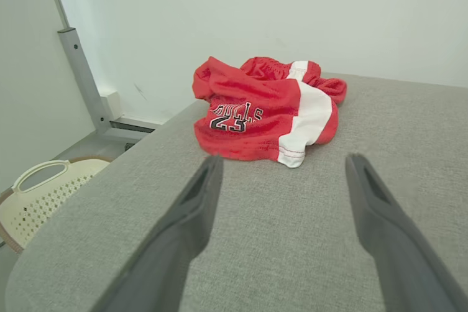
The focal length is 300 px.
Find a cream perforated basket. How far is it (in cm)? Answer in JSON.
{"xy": [23, 208], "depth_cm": 63.9}
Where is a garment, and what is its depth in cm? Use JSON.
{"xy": [271, 113], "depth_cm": 33.7}
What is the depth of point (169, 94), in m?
0.892
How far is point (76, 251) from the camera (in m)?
0.253
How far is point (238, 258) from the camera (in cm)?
23.1
